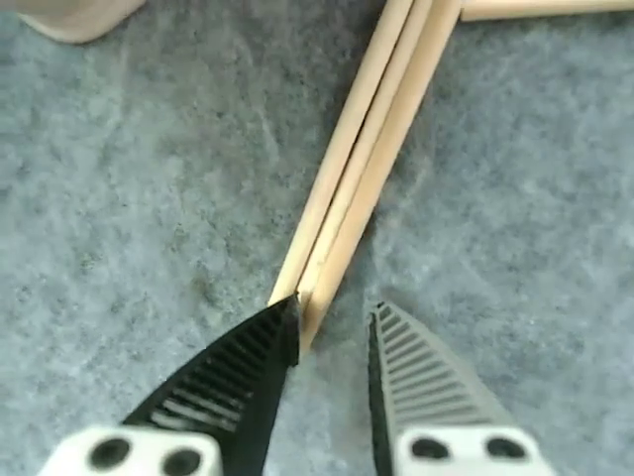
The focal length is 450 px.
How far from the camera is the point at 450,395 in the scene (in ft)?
0.290

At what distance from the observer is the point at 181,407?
8.7 cm

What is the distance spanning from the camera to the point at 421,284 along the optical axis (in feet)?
0.396

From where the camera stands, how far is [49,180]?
0.130 m

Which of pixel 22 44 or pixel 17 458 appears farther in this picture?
pixel 17 458

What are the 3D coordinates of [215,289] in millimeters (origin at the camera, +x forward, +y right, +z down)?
(131, -30, 15)

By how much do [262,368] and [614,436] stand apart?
101mm

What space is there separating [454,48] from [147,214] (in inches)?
3.62

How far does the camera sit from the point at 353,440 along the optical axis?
5.38 inches

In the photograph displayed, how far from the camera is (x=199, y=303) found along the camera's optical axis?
5.22 inches

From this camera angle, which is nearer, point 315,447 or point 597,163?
point 597,163

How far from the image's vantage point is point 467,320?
0.121 m

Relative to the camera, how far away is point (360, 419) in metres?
0.134

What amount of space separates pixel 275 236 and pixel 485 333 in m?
0.063

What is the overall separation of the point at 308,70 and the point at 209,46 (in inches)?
1.03

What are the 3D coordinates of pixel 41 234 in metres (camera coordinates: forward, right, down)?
(0.135, -0.083, -0.001)

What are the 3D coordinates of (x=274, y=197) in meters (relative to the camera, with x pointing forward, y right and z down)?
(0.121, -0.011, -0.011)

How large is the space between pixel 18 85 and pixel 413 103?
10.8 cm

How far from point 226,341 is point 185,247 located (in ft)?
0.118

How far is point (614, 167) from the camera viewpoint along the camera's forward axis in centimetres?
10.6

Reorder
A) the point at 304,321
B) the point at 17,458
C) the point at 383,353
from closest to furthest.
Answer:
the point at 383,353, the point at 304,321, the point at 17,458

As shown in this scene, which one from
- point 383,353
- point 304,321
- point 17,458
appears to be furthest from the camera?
point 17,458

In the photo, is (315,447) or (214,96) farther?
(315,447)
